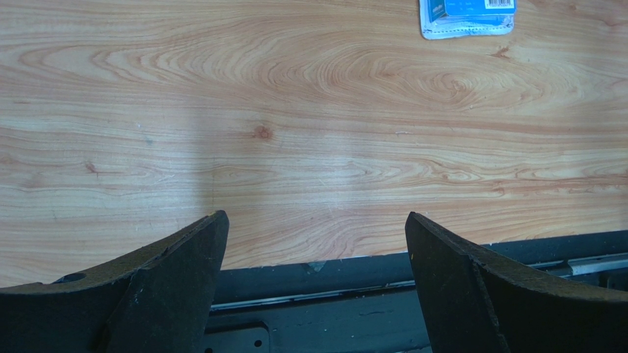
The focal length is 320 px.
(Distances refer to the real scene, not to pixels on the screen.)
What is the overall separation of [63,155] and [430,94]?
313 mm

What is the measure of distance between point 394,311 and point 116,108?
302 mm

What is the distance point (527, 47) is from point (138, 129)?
388mm

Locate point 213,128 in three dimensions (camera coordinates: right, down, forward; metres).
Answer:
(-0.085, -0.042, 0.257)

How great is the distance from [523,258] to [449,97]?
0.215 m

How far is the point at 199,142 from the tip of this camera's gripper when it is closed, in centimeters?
15.0

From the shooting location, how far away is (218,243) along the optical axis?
5.32 inches

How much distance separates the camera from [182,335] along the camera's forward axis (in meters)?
0.101

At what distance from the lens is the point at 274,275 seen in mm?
297

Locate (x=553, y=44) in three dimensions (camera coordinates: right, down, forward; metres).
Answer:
(0.259, -0.149, 0.347)

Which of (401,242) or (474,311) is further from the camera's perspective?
(401,242)

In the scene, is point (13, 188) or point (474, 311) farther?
point (13, 188)

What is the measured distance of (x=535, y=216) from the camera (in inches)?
14.09

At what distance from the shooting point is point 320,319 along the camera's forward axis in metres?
0.294

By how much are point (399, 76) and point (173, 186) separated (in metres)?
0.222

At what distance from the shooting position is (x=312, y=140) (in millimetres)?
281

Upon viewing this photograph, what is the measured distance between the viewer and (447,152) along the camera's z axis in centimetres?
32.0

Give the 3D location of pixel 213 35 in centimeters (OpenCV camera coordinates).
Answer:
(-8.4, -11.5, 25.2)

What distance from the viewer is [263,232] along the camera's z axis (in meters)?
0.275

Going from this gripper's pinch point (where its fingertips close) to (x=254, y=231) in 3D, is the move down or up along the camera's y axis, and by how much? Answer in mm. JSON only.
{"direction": "down", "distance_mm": 26}

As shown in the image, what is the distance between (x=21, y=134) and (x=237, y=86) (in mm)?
154

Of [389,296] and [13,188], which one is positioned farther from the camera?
[389,296]

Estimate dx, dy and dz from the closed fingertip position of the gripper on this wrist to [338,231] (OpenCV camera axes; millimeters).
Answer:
(19, 29, 145)

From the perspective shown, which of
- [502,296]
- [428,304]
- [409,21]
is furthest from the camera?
[409,21]

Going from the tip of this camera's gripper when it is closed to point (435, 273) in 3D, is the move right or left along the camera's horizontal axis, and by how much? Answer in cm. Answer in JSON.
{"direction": "right", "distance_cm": 4.2}

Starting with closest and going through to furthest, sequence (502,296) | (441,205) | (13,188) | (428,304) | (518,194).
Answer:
(502,296) < (428,304) < (13,188) < (441,205) < (518,194)

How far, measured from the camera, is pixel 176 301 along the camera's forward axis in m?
0.096
